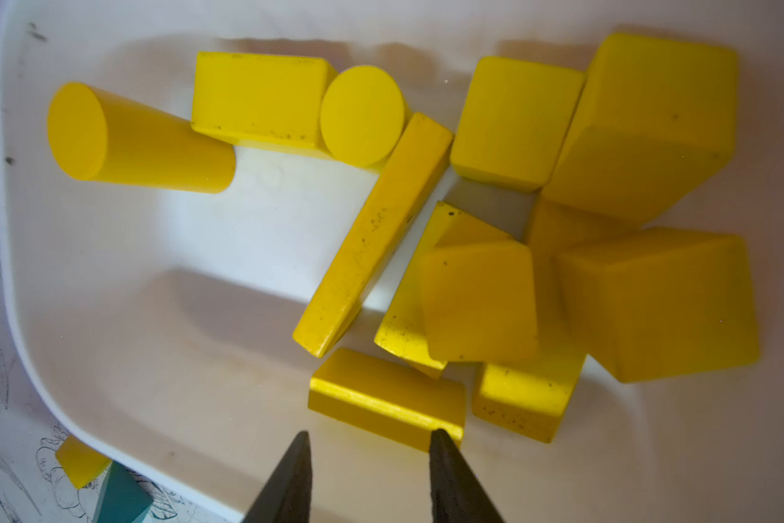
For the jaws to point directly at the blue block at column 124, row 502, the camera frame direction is down.
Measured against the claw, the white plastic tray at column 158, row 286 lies left.
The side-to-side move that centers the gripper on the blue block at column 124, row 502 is sixteen centimetres to the left.
